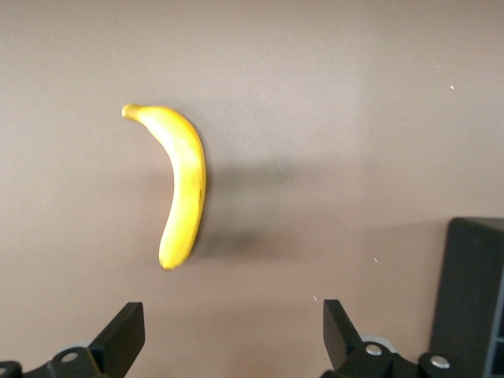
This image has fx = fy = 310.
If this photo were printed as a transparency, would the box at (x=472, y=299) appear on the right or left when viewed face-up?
right
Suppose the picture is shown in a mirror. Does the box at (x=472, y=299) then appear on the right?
no
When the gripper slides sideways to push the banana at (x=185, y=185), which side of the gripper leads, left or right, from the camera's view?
left
